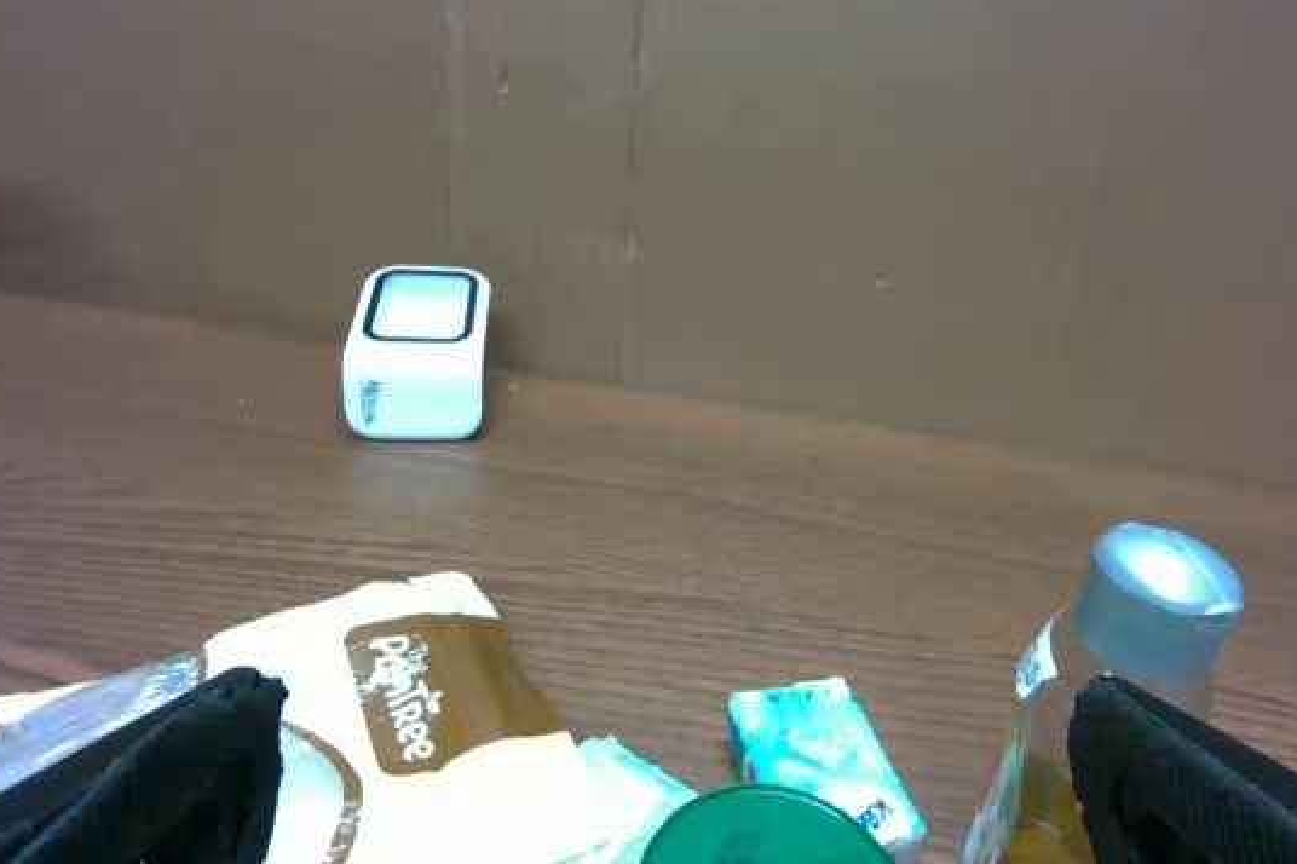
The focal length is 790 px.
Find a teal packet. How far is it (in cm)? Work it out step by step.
Position in the image: (802, 729)
Edges: (732, 699), (901, 784)
Span in pixels = sqrt((901 - 732)^2 + (784 - 699)^2) = 189 px
Actual span: about 6.9 cm
Distance from the camera = focal length * actual span / span in pixels = 790 * 6.9 / 189 = 28.8 cm
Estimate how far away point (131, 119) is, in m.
0.648
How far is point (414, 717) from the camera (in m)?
0.272
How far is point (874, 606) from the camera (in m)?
0.412
